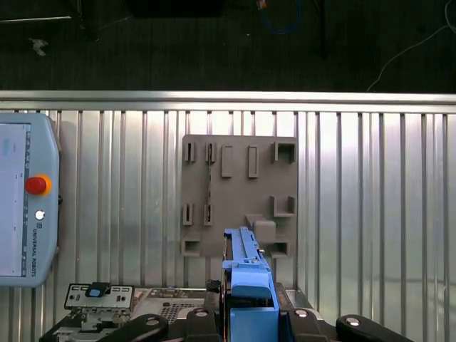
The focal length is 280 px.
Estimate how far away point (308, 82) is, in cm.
135.2
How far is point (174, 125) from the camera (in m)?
0.515
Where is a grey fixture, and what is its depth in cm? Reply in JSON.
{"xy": [239, 196], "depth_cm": 50.3}
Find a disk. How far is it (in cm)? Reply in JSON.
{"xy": [246, 273], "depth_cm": 12.5}
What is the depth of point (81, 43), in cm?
134.5
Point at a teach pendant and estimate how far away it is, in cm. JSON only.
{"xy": [25, 200], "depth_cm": 47.1}
